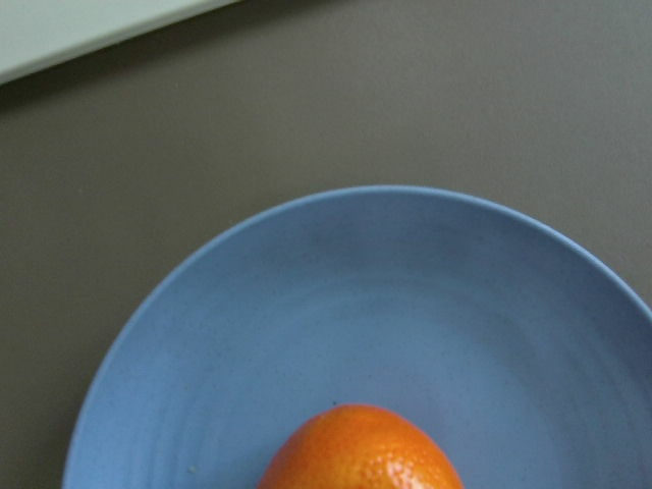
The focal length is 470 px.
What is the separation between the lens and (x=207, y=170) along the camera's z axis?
209 millimetres

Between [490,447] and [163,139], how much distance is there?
0.622 feet

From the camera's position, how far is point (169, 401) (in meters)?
0.18

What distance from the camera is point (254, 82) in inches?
8.45

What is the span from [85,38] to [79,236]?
0.09 m

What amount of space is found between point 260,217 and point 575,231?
5.22 inches

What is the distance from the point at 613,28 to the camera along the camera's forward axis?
21.3 cm

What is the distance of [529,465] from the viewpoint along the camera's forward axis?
0.603 feet

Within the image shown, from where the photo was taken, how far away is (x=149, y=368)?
0.18 m

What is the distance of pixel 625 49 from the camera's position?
0.693ft

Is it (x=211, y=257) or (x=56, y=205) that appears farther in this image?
(x=56, y=205)

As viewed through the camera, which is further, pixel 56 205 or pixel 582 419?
pixel 56 205

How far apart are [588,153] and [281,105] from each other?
13.6 centimetres

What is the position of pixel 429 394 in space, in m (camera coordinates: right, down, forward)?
(0.041, 0.061, 0.189)

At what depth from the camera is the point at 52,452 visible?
0.631 ft

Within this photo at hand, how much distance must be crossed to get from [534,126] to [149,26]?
17.7cm

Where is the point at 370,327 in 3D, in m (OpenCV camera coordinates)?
(0.018, 0.035, 0.193)

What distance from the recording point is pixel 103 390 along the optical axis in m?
0.17

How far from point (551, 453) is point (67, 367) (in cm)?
20.0

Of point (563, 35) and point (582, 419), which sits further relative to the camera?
point (563, 35)

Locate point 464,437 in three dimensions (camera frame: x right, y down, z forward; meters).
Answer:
(0.054, 0.077, 0.186)
